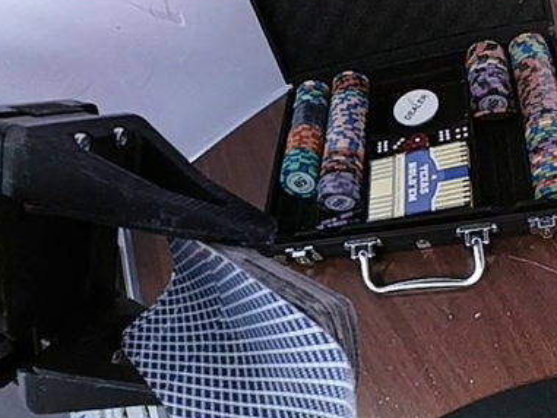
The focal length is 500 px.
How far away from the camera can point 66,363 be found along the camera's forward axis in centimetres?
15.6

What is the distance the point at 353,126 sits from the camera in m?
0.46

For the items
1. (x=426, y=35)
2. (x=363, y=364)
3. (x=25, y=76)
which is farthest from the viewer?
(x=25, y=76)

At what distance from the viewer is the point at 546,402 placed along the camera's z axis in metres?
0.29

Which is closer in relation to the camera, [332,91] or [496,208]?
[496,208]

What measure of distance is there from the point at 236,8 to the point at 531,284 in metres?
0.46

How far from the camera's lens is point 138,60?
0.59 metres

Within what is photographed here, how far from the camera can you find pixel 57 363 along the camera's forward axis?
155mm

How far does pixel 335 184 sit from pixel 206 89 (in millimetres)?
294

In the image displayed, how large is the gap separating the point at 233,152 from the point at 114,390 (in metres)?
0.46

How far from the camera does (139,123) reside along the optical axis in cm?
17.4

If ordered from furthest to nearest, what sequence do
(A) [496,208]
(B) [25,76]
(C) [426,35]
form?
(B) [25,76], (C) [426,35], (A) [496,208]

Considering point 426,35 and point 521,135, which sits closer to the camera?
point 521,135

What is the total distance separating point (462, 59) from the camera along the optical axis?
0.45 metres

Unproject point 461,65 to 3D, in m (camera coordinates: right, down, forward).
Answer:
(0.179, -0.144, 0.454)

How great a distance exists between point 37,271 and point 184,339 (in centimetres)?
5.6

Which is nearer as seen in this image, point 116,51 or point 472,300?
point 472,300

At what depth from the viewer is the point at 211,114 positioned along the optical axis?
672 mm

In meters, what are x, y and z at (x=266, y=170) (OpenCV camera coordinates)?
(-0.013, -0.043, 0.547)

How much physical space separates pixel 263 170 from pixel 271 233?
410mm

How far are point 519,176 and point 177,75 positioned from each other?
0.44 m

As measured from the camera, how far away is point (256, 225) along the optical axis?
0.14 metres

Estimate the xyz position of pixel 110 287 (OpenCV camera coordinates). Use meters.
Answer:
(-0.072, 0.033, 0.201)
